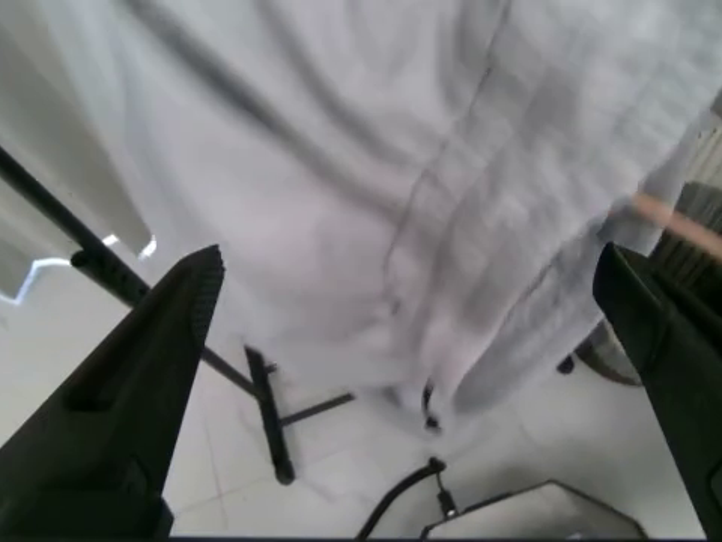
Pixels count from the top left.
What is the distance between the camera and the spot at (30, 158)?
The depth of the spot at (30, 158) is 112.8 cm.
How far away from the viewer does the spot at (357, 420) sit?
The distance between the lens and the spot at (357, 420) is 118.1 cm.
The spot at (251, 493) — depth?
As far as I can tell, the spot at (251, 493) is 112.7 cm from the camera.
I want to know how far the spot at (357, 420) is from the spot at (9, 241).
Measured in 3D, the distance from the spot at (357, 420) to the spot at (9, 241) is 110.2 cm.
Now determine: the spot at (9, 241) or the spot at (282, 494), which is farther from the camera?
In this photo, of the spot at (9, 241) and the spot at (282, 494), the more distant one is the spot at (9, 241).
Camera-to-spot at (107, 178) range?
Looking through the camera, the spot at (107, 178) is about 128.6 cm away.
Depth reading at the spot at (33, 259)?
The photo places the spot at (33, 259) at a depth of 146.3 cm.
